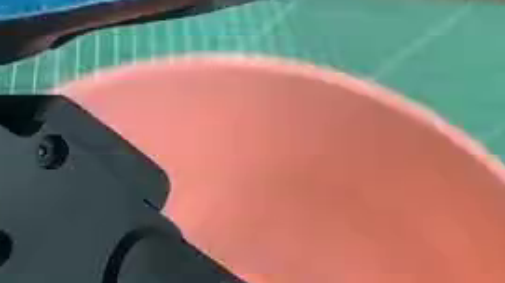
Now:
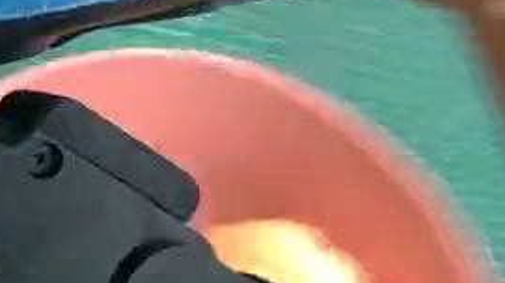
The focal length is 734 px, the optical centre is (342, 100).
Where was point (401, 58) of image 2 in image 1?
[479, 49]
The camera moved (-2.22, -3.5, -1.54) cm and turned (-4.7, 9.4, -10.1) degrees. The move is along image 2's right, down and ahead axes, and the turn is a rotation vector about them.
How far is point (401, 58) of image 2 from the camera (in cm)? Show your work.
Same point in image 1: (479, 49)
Lens distortion: small
Corrected for the turn = (479, 49) rotated by (4.7, -9.4, 10.1) degrees = (370, 4)
Parallax in y = 4 - 58 = -54 px
Pixels from centre = 4 - 100 = -96 px
Depth = (focal length * move down - pixels from centre * move ahead) / parallax = (734 * (-3.5) - (-96) * (-1.54)) / (-54) = (-2569 - 147.84) / (-54) = -2716.84 / (-54) = 50.3 cm
